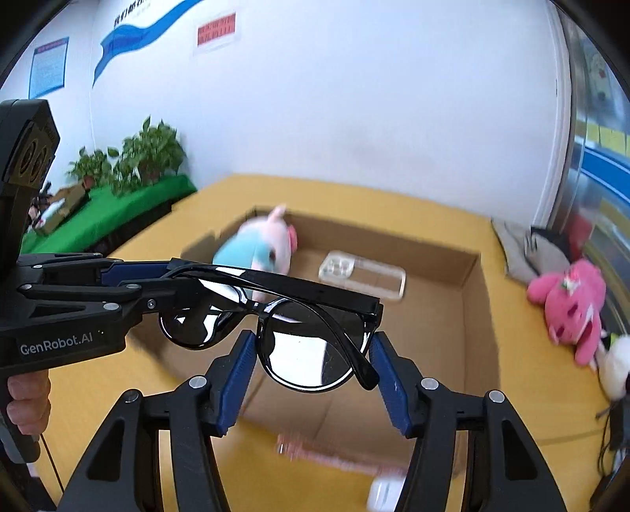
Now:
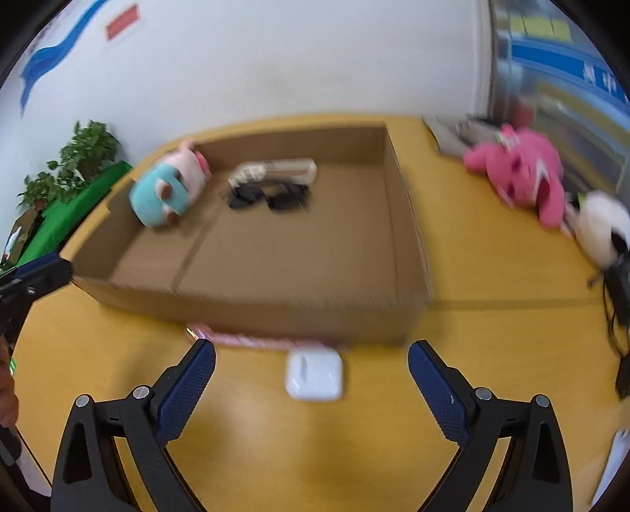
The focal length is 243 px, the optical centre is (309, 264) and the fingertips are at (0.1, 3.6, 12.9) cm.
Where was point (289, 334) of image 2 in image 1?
[376, 462]
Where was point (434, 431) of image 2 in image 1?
out of view
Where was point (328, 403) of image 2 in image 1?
out of view
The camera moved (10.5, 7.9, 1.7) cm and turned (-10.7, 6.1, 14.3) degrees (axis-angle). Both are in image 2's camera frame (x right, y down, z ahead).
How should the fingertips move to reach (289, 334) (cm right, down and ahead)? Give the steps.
Same point in image 1: (376, 462)
Lens distortion: too large to triangulate
Estimated depth ≈ 18.9 cm
Right of the camera ≈ -1.7 cm
Down from the camera ≈ 5.7 cm
Offset = (right, down, depth) - fingertips = (-1.7, 5.7, 18.9) - (0.1, 3.6, 12.9) = (-1.8, 2.1, 6.0) cm
Is that point where the fingertips would close? no
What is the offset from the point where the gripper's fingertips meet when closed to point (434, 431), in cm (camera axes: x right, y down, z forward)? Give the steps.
Same point in image 1: out of view, so can't triangulate
Estimated depth ≈ 13.5 cm
Right of the camera ≈ 9.7 cm
Down from the camera ≈ 12.9 cm
Offset = (right, down, depth) - fingertips = (9.7, 12.9, 13.5) - (0.1, 3.6, 12.9) = (9.6, 9.3, 0.6) cm
Is that point where the fingertips would close? no
